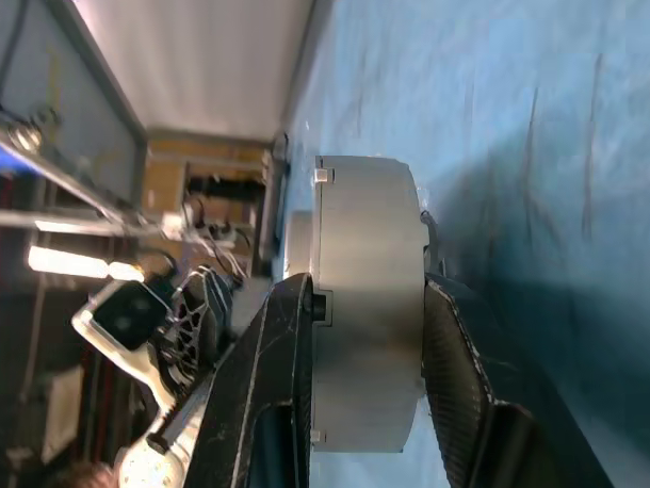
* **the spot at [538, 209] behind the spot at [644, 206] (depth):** 3 cm
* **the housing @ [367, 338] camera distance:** 9 cm
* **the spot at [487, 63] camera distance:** 15 cm
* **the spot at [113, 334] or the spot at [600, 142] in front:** The spot at [600, 142]
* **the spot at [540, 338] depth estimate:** 10 cm
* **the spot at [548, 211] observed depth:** 11 cm
